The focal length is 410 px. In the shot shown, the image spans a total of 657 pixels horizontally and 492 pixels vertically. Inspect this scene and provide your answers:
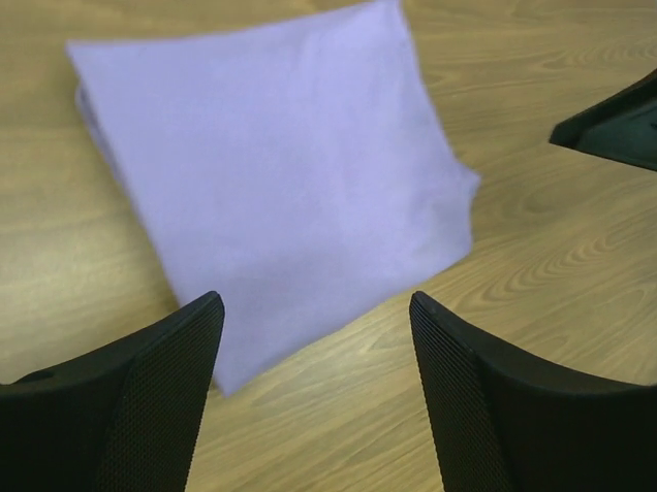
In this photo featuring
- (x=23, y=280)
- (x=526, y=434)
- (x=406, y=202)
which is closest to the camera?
(x=526, y=434)

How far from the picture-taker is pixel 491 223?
1.268ft

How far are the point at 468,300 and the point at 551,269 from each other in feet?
0.392

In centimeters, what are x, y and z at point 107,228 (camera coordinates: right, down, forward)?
(-13.6, -1.1, 24.9)

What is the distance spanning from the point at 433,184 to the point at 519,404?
11.64 inches

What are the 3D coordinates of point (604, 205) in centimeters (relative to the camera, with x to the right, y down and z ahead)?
(32.3, -4.7, 46.7)

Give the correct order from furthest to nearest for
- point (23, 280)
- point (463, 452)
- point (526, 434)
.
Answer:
point (23, 280), point (463, 452), point (526, 434)

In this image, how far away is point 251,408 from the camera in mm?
275

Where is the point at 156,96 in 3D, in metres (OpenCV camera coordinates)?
(-0.113, -0.098, 0.265)

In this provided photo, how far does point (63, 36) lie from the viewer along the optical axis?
0.250 meters

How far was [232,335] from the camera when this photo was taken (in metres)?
0.258

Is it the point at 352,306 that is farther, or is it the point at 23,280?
the point at 352,306

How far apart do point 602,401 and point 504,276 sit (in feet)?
1.210

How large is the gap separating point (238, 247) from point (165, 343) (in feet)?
0.578

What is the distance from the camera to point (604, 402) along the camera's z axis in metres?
0.045

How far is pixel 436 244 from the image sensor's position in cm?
34.7

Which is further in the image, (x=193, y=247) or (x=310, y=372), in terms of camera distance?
(x=310, y=372)

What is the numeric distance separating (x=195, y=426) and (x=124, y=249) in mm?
165

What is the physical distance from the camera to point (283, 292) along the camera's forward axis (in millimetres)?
281

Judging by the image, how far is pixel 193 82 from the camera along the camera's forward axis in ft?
0.905

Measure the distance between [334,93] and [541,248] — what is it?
0.870 feet

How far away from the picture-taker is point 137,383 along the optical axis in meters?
0.087
